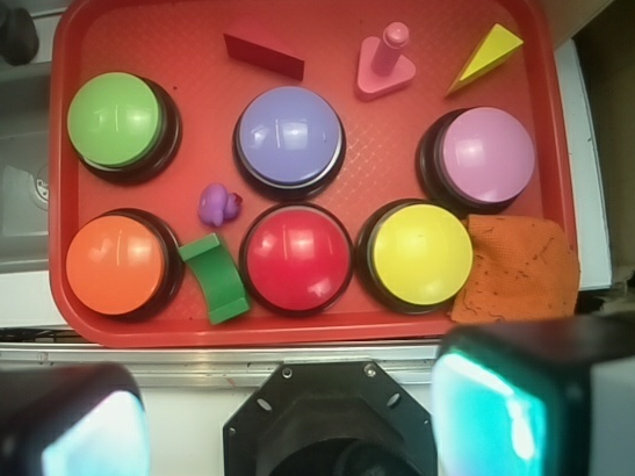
Find the depth of the red tray at 545,117. Answer in inches. Answer in JSON.

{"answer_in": 14.0}

Does the photo show an orange cloth? Answer in JSON.

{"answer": true}

Tell me the distance between the point at 490,245 and the pink button at 483,154. Answer in inches. Answer in JSON.

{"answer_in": 3.0}

